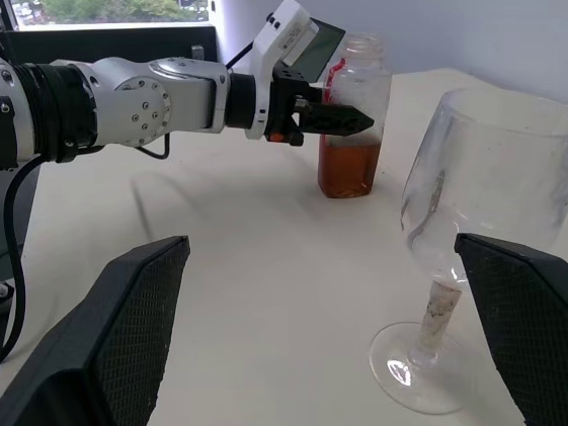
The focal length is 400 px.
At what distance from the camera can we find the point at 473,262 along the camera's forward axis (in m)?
0.098

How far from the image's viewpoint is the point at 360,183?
423 millimetres

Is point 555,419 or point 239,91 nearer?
point 555,419

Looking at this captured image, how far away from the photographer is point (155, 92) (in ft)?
1.029

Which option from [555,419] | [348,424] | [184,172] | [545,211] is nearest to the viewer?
[555,419]

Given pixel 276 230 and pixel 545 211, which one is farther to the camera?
pixel 276 230

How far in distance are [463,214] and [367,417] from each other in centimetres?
14.8

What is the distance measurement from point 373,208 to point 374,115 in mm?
97

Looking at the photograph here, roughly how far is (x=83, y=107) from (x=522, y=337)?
301mm

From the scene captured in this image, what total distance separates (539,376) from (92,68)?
13.06 inches

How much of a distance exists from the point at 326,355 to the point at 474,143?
0.599 feet

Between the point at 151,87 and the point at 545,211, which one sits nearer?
the point at 545,211

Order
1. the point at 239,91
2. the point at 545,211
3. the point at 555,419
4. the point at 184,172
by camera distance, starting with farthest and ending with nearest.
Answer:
the point at 184,172, the point at 239,91, the point at 545,211, the point at 555,419

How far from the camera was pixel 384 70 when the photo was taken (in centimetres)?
36.6

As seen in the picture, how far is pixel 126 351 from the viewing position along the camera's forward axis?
2.56 inches

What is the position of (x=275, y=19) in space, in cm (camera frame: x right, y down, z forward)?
(-0.7, -16.3, 33.3)

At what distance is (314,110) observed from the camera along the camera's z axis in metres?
0.355

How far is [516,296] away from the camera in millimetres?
79

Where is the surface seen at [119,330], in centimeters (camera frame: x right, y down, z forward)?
(-2.6, 1.9, 6.3)

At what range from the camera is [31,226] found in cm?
39.5

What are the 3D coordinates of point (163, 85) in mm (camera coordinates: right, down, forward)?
(-97, -102, 318)

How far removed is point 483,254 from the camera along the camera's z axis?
93 mm

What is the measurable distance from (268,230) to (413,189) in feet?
0.737
